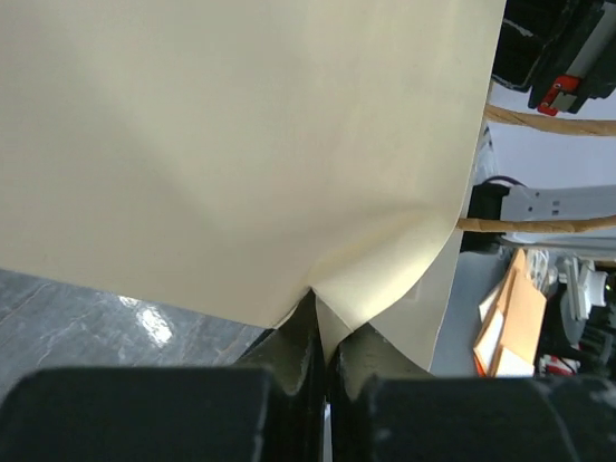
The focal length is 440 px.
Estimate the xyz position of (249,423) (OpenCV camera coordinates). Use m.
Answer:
(-0.004, 0.015, 0.034)

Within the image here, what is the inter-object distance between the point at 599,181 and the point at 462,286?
1.013 feet

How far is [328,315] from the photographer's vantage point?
10.6cm

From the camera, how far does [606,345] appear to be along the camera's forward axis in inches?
79.34

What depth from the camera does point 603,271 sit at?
137.4 cm

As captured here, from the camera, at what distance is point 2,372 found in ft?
0.916

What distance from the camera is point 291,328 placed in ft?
0.319

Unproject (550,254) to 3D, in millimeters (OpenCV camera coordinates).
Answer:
(631, 62, 1098)

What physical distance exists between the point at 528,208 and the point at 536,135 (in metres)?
0.376

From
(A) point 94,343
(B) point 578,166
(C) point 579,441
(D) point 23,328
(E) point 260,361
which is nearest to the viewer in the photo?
(C) point 579,441

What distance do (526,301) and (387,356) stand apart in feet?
3.173

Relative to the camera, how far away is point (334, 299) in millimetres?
118

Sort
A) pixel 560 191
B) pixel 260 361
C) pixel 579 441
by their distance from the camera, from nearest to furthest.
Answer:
1. pixel 579 441
2. pixel 260 361
3. pixel 560 191

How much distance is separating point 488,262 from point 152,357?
69.5cm

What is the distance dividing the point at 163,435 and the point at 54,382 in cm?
1.1

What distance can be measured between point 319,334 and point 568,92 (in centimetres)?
13.3

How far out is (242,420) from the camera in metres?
0.033

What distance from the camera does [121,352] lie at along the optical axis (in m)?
0.332

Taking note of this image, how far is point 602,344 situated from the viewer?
2.080 meters

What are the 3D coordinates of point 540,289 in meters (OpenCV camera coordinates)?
(0.570, 0.144, 1.036)

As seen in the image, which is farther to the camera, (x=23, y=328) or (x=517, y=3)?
(x=23, y=328)

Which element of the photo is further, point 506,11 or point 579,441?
point 506,11
